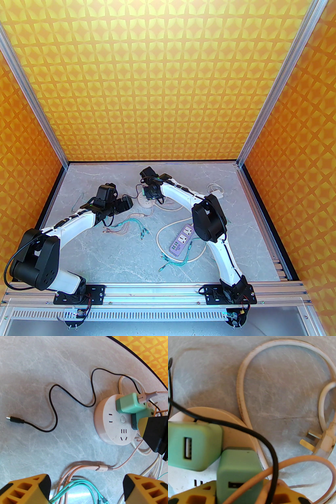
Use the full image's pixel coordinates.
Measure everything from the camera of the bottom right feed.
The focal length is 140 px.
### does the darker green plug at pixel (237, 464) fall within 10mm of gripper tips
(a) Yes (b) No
(b)

